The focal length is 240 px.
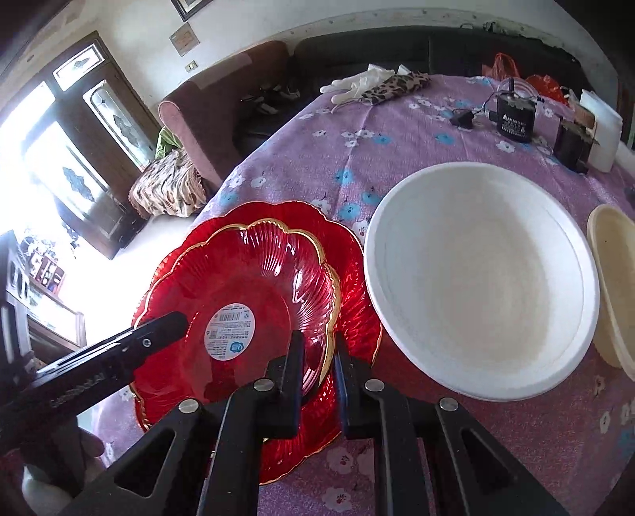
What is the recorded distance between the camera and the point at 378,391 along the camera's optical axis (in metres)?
0.073

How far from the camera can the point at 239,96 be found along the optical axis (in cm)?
102.2

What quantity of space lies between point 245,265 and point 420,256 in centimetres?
12.7

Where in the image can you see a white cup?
(601, 127)

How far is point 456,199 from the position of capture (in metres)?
0.144

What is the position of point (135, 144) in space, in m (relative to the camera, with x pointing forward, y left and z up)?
(2.069, 2.181, 1.577)

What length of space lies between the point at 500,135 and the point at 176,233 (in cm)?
204.4

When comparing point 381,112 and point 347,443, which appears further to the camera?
point 381,112

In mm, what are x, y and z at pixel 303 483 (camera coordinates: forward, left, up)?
(114, 7, -135)

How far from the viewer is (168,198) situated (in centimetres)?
157.0

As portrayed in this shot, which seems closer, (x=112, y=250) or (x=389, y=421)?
(x=389, y=421)

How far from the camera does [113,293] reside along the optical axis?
1721mm

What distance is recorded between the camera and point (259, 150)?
0.339m

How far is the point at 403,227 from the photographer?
0.141 m

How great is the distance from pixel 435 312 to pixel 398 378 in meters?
0.049

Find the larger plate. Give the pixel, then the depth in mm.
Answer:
(349, 254), 144 mm

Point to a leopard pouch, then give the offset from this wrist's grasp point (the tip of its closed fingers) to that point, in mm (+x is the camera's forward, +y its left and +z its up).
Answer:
(397, 89), offset (194, -147, 363)

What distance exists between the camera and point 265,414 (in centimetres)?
6.8

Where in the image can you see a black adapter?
(516, 119)

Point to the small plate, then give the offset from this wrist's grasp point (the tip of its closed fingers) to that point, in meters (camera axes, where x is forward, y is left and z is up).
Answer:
(258, 270), offset (0.049, 0.042, 0.039)

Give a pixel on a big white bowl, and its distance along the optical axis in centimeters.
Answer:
(476, 278), 14.7 centimeters

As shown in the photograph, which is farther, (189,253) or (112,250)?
(112,250)

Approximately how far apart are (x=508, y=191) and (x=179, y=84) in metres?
2.914
